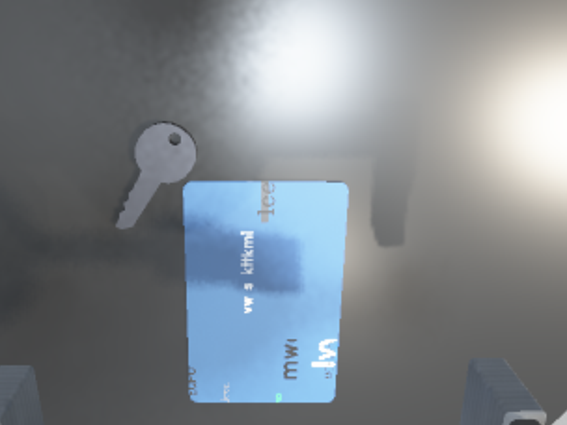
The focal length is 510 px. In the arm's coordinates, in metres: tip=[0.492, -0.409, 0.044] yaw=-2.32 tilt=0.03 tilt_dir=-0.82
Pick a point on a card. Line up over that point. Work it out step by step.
Card: pixel (263, 289)
Going straight down, the gripper lands at: (249, 287)
Error right in the picture ≈ 0.005 m
Error up in the picture ≈ -0.001 m
Picture right, in the arm's axes = (cos(yaw), sin(yaw)) = (cos(-2.32), sin(-2.32)) = (-0.681, -0.732)
Picture up, in the arm's axes = (-sin(yaw), cos(yaw)) = (0.732, -0.681)
Move = error right × picture right + error up × picture up = 0.005 × (-0.681, -0.732) + (-0.001) × (0.732, -0.681) = (-0.004, -0.003) m
Target = tip + move = (0.492, -0.409) + (-0.004, -0.003) = (0.488, -0.412) m
Distance to move = √((-0.004)² + (-0.003)²) = 0.005 m
Already lined up (within 0.02 m)? 0.005 < 0.02, so yes
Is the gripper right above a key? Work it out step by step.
Key: pixel (157, 166)
Going straight down, the gripper lands at: (249, 287)
Error right in the picture ≈ -0.028 m
Error up in the picture ≈ 0.045 m
Picture right, in the arm's axes = (cos(yaw), sin(yaw)) = (cos(-2.32), sin(-2.32)) = (-0.681, -0.732)
Picture up, in the arm's axes = (-sin(yaw), cos(yaw)) = (0.732, -0.681)
Move = error right × picture right + error up × picture up = -0.028 × (-0.681, -0.732) + 0.045 × (0.732, -0.681) = (0.052, -0.010) m
Target = tip + move = (0.492, -0.409) + (0.052, -0.010) = (0.544, -0.419) m
Distance to move = √(0.052² + (-0.010)²) = 0.053 m
Lined up (within 0.02 m)? 0.053 ≥ 0.02, so no
